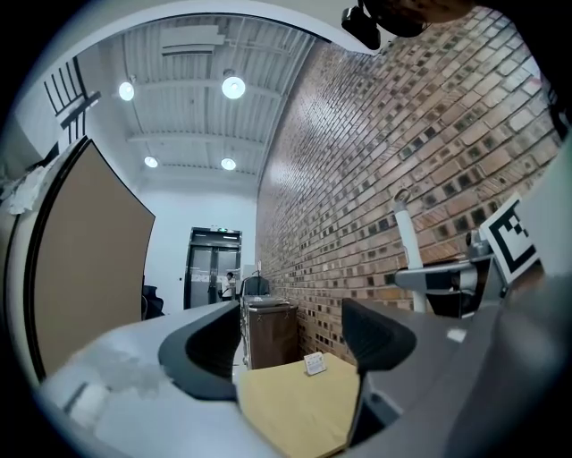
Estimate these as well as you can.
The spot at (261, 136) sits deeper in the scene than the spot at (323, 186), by 2.899 metres.
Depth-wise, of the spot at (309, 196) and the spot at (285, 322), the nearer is the spot at (285, 322).
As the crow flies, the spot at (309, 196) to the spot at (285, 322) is 1.115 metres.
